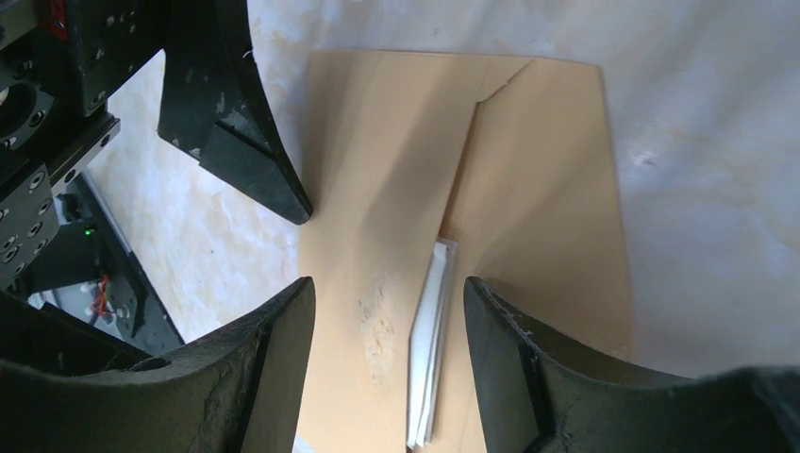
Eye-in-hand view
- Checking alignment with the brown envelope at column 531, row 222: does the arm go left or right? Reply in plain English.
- I'd say right.
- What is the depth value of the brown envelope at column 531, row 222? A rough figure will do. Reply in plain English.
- 13 cm or so.
